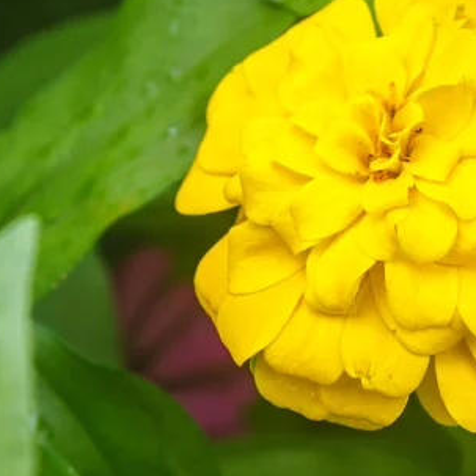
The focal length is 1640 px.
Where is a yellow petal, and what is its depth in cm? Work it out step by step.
Pixel: (379, 354)
Endpoints: (352, 314), (407, 395)
Apparent size = sqrt((407 - 352)**2 + (395 - 314)**2) = 98 px
True size ~ 1.2 cm
Distance from the camera = focal length * true size / apparent size = 1640 * 1.2 / 98 = 20.1 cm
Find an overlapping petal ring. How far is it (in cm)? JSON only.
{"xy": [417, 209], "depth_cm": 19.5}
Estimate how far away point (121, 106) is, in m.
0.244
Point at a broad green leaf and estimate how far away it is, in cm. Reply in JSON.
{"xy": [112, 118], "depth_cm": 24.4}
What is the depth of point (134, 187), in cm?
23.5
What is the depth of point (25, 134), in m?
0.251
